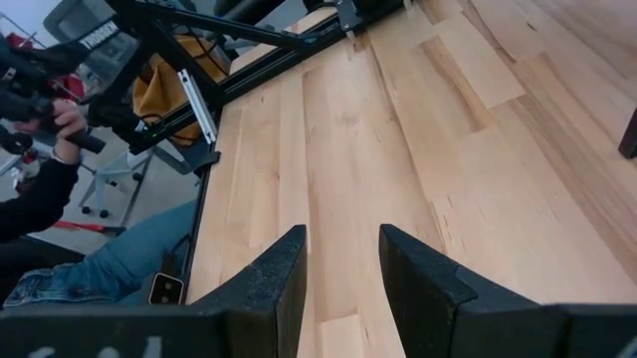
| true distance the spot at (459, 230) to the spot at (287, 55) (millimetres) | 485 |
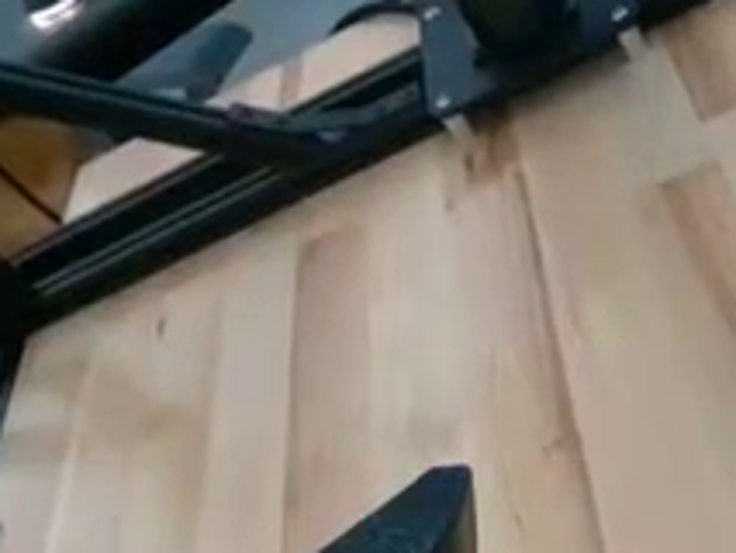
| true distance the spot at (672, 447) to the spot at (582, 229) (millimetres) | 146 |
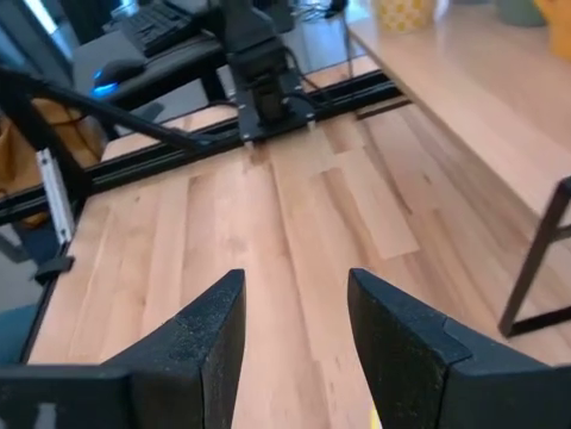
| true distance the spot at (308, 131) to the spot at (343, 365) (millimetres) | 394 |
